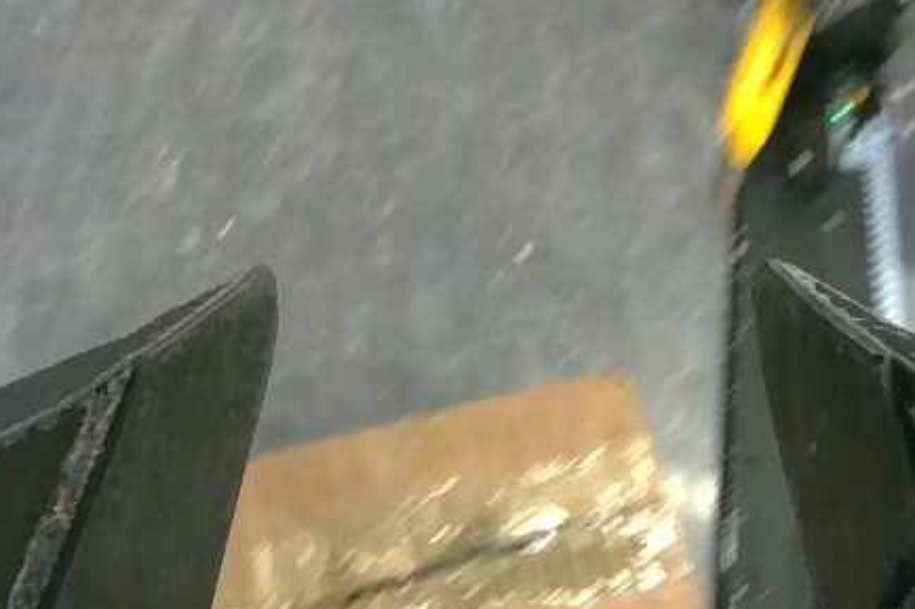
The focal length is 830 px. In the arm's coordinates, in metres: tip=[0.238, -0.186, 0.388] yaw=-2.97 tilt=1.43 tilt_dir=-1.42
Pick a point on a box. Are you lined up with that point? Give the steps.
Box: pixel (492, 544)
Where the gripper would land if lowered vertically: (462, 483)
Error right in the picture ≈ 0.011 m
Error up in the picture ≈ -0.020 m
Picture right, in the arm's axes = (cos(yaw), sin(yaw)) = (cos(-2.97), sin(-2.97)) = (-0.985, -0.171)
Picture up, in the arm's axes = (-sin(yaw), cos(yaw)) = (0.171, -0.985)
Move = error right × picture right + error up × picture up = 0.011 × (-0.985, -0.171) + (-0.020) × (0.171, -0.985) = (-0.014, 0.018) m
New position = tip + move = (0.238, -0.186) + (-0.014, 0.018) = (0.224, -0.168) m
Distance to move = √((-0.014)² + 0.018²) = 0.023 m
Lined up (within 0.02 m)? 0.023 ≥ 0.02, so no
